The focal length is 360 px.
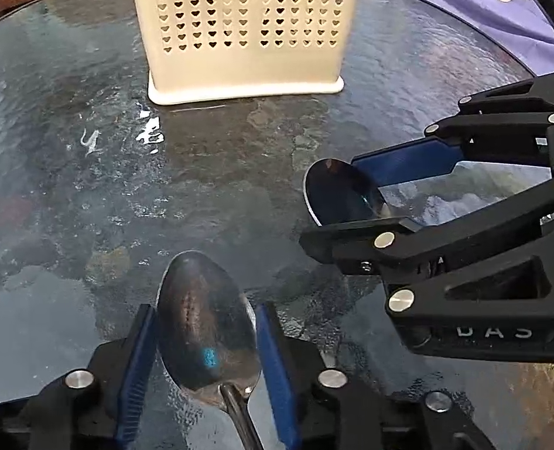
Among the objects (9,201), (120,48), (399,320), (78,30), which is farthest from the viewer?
(78,30)

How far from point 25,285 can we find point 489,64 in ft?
1.522

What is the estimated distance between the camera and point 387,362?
132mm

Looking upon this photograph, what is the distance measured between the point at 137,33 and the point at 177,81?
143 mm

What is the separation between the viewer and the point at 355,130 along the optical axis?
0.709 feet

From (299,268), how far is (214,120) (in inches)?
4.32

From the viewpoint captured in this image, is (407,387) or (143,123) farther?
(143,123)

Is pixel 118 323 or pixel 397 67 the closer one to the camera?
pixel 118 323

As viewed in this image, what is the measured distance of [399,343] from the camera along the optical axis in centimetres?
13.8

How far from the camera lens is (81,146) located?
188mm

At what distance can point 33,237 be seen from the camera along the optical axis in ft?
0.481

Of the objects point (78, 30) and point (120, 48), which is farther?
point (78, 30)

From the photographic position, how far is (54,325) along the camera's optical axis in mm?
124

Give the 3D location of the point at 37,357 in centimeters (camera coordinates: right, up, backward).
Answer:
(-9.4, -5.5, -11.4)

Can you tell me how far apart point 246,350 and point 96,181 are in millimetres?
119

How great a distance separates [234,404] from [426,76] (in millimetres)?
293

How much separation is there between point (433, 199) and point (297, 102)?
10.7cm

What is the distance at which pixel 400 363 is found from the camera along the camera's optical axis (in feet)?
0.435

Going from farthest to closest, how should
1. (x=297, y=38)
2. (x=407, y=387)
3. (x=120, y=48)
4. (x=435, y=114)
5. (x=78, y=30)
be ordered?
1. (x=78, y=30)
2. (x=120, y=48)
3. (x=435, y=114)
4. (x=297, y=38)
5. (x=407, y=387)

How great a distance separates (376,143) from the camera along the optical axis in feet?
0.693

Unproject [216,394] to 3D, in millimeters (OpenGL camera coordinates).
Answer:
(-19, -60, -115)

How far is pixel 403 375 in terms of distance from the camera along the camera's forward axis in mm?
130

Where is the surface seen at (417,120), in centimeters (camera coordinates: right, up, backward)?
(10.2, 7.2, -23.4)
